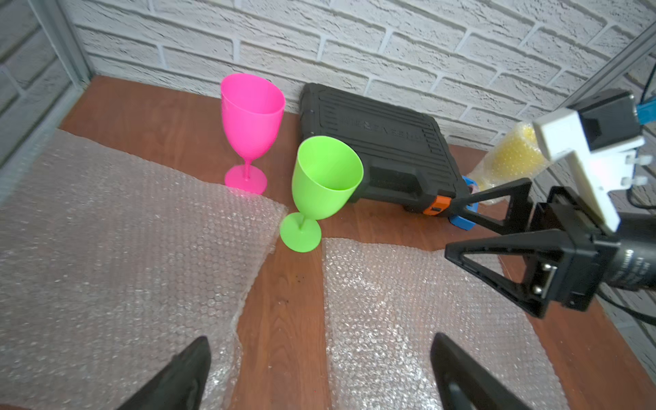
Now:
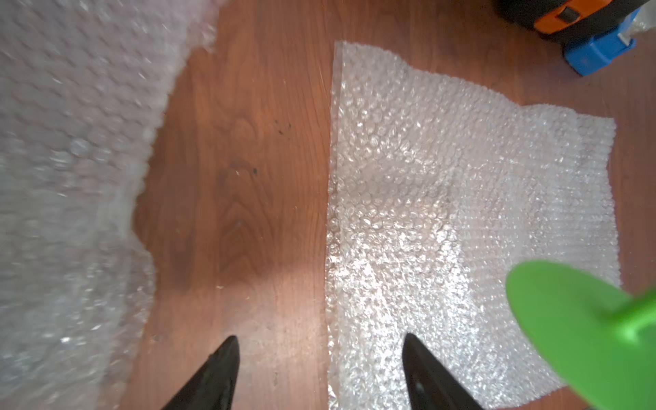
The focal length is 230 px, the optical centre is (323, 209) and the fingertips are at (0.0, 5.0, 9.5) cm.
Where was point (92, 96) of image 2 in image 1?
[224, 275]
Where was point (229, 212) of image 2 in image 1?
[275, 323]
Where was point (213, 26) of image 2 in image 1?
[274, 245]
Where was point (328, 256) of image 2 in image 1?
[327, 347]
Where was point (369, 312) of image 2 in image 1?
[355, 384]
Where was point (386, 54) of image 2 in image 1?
[346, 239]
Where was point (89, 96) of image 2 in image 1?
[224, 275]
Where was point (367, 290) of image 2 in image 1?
[353, 369]
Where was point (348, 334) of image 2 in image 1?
[344, 398]
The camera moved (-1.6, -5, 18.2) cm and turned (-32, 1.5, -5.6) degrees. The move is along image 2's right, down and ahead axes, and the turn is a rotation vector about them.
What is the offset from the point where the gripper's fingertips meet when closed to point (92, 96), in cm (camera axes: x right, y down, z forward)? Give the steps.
Match in image 1: (224, 275)
Lens distortion: small
Without the rotation = (224, 275) rotated by (32, -1.5, 5.6) degrees = (216, 133)
Parallax in x = 216 - 92 = 124 px
Pixels from centre = 216 - 323 = -107 px
Depth = (focal length * move right - pixels from centre * move ahead) / parallax = (230 * (-1.6) - (-107) * 18.2) / 124 = (-368 - (-1947.4)) / 124 = 1579.4 / 124 = 12.7 cm
Right of the camera ≈ -12.8 cm
Down from the camera ≈ -5.9 cm
From the fingertips = (right, down, depth) - fingertips = (-12.8, -5.9, 12.7) - (0.0, 5.0, 9.5) = (-12.8, -10.9, 3.2) cm
Between the fingers? no
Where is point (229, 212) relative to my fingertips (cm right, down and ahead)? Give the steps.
Match in image 1: (275, 323)
Lens distortion: small
Without the rotation = (275, 323) rotated by (32, -1.5, 5.6) degrees = (270, 182)
Parallax in x = 270 - 229 = 41 px
Pixels from centre = 270 - 323 = -53 px
Depth = (focal length * move right - pixels from centre * move ahead) / parallax = (230 * (-1.6) - (-53) * 18.2) / 41 = (-368 - (-964.6)) / 41 = 596.6 / 41 = 14.6 cm
Right of the camera = (x - centre x) * depth / focal length = (229 - 323) * 14.6 / 230 = -6.0 cm
Down from the camera = (y - centre y) * depth / focal length = (212 - 209) * 14.6 / 230 = 0.2 cm
From the fingertips = (right, down, depth) - fingertips = (-6.0, 0.2, 14.6) - (0.0, 5.0, 9.5) = (-6.0, -4.8, 5.1) cm
Between the fingers? no
